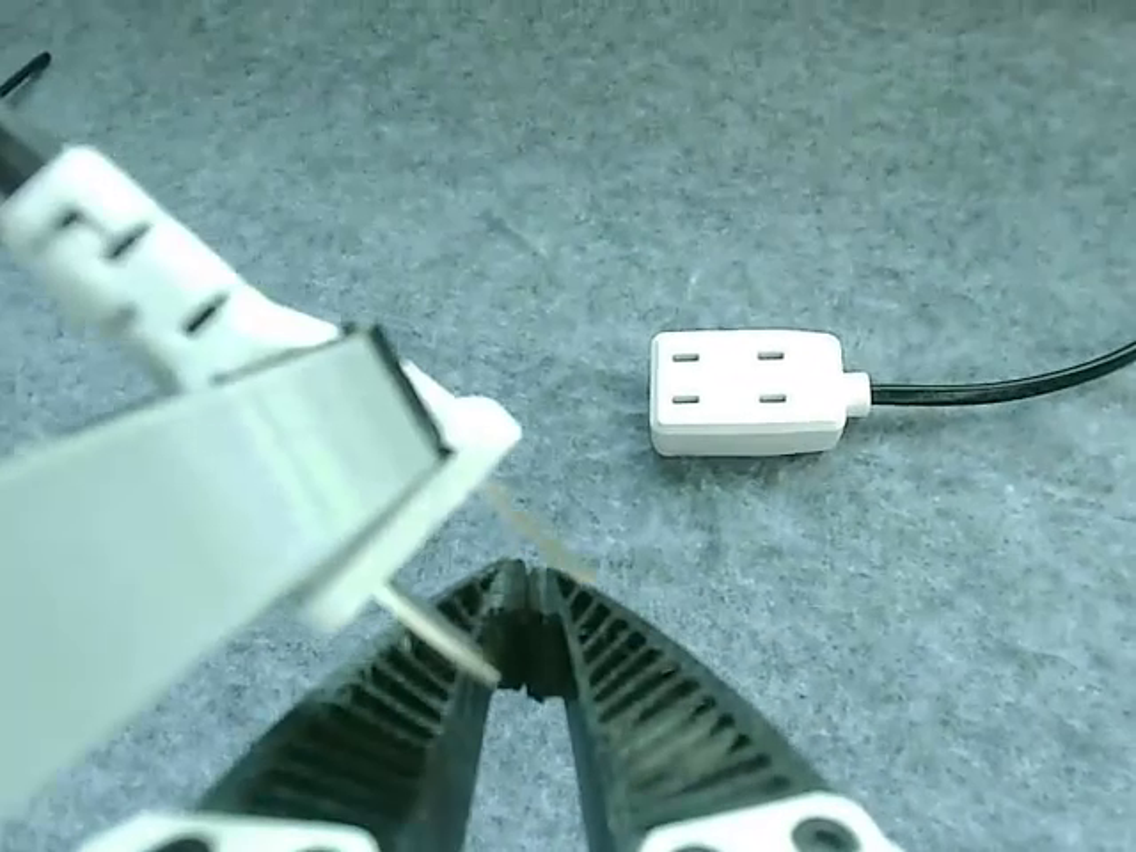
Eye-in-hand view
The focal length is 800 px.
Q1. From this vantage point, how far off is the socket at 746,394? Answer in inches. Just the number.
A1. 8.0

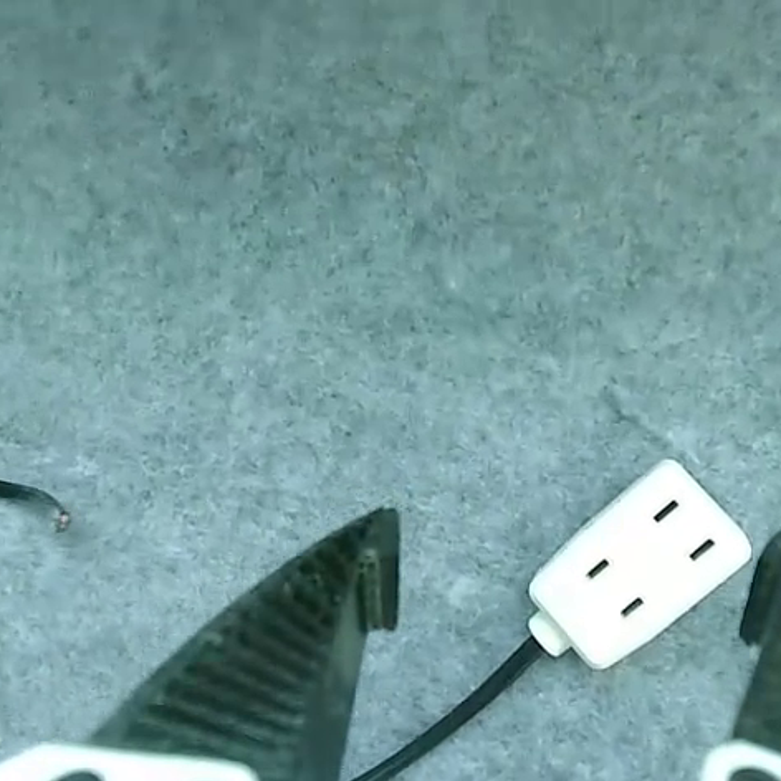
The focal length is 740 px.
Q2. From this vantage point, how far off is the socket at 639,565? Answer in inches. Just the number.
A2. 7.2

